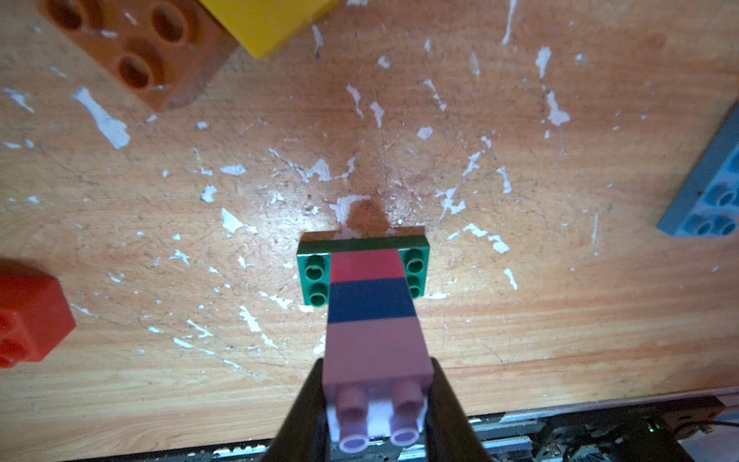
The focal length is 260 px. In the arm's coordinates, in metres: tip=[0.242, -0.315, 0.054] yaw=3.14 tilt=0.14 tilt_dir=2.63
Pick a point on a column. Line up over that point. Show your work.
Column: at (370, 297)
Where the gripper would land: (373, 369)
Offset right in the image ≈ 0.001 m
Offset up in the image ≈ 0.020 m
Image right, in the arm's axes = (cos(yaw), sin(yaw)) = (cos(3.14), sin(3.14)) = (-1.000, 0.002)
Image up, in the arm's axes = (-sin(yaw), cos(yaw)) = (-0.002, -1.000)
Move = offset right · image right + offset up · image up = 0.001 · (-1.000, 0.002) + 0.020 · (-0.002, -1.000) = (-0.001, -0.020) m
New position = tip + move = (0.242, -0.315) + (-0.001, -0.020) = (0.241, -0.335) m
Length of the move = √((-0.001)² + (-0.020)²) = 0.02002 m
Lined up already (within 0.02 m)? 0.02002 ≥ 0.02, so no
